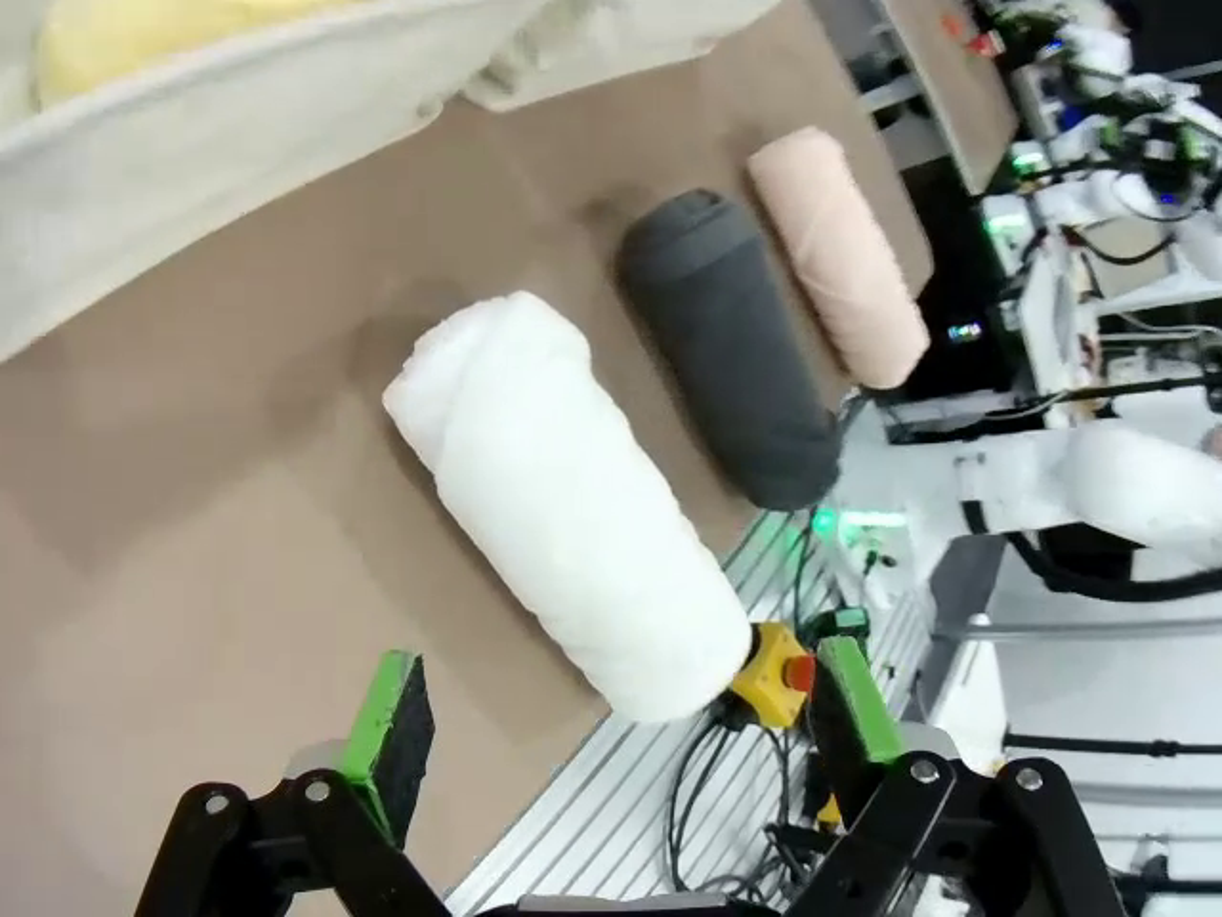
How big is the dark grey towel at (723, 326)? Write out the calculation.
Actual size ≈ 20.1 cm
Opposite edges: (664, 206), (812, 503)
Size in the image = √((812 − 664)² + (503 − 206)²) = 332 px
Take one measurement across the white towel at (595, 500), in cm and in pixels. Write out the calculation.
Actual size ≈ 8.2 cm
Opposite edges: (491, 562), (654, 465)
Size in the image = √((654 − 491)² + (562 − 465)²) = 190 px
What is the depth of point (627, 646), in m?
0.30
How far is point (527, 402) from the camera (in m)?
0.27
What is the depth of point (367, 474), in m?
0.29
